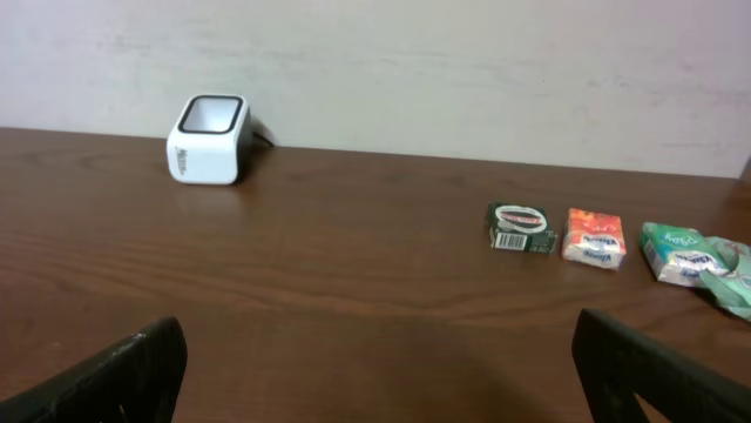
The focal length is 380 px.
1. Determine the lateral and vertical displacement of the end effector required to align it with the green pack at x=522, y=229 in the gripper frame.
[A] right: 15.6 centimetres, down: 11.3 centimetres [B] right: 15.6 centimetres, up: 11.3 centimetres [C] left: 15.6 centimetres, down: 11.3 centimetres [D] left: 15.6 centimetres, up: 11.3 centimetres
A
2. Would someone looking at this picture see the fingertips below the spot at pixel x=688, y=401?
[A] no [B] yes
A
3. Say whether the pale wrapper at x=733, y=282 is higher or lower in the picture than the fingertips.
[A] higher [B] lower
A
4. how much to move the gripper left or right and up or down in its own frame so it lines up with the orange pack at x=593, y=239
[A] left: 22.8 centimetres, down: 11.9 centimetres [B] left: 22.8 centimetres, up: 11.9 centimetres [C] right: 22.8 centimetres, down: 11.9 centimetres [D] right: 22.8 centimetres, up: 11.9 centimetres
C
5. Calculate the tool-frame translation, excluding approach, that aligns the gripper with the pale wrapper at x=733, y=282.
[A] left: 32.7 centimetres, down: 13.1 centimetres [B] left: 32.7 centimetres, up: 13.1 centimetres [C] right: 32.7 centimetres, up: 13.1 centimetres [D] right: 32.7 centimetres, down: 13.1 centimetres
D
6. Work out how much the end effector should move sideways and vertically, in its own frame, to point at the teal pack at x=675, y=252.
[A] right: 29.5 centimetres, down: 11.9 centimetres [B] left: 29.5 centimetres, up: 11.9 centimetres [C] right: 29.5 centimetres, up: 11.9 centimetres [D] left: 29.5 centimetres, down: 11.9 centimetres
A
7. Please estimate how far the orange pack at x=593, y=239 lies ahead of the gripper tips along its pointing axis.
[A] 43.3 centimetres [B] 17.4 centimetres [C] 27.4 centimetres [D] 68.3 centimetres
C
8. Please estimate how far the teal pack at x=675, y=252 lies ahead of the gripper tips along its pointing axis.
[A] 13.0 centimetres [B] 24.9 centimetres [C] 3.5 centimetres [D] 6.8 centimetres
B
